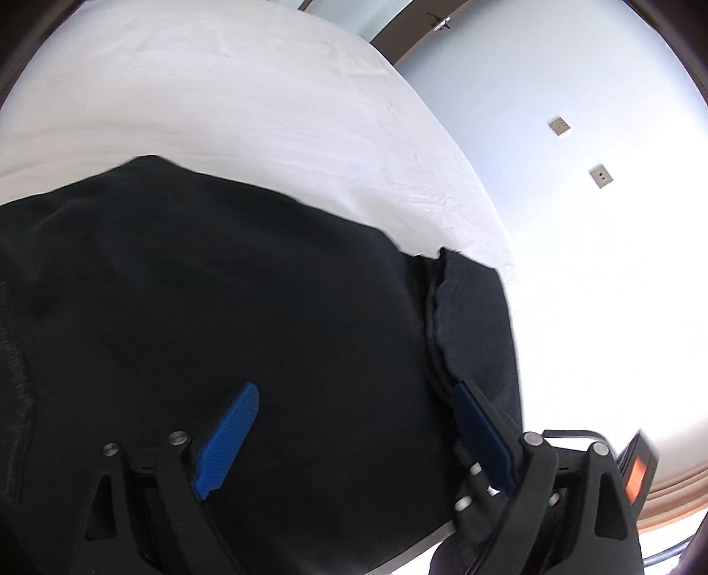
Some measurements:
Looking through the camera, the spot at <514, 466> is about 5.5 cm away.
Checking the spot at <145, 274> against the spot at <417, 204>, the farther from the camera turns out to be the spot at <417, 204>.
The 3D distance between the spot at <263, 87> and the spot at <145, 274> comes to 25.1 cm.
From where the picture was taken, the spot at <263, 87> is about 21.3 cm away.
The spot at <546, 269> is at a depth of 110.4 cm.
The spot at <202, 348> is at a depth of 10.8 cm.
Measured in 3D, the distance from the spot at <417, 204> to the spot at <343, 492> is 27.1 cm.
The direct distance between the spot at <202, 348> and the spot at <546, 269> works out to 145.8 cm.
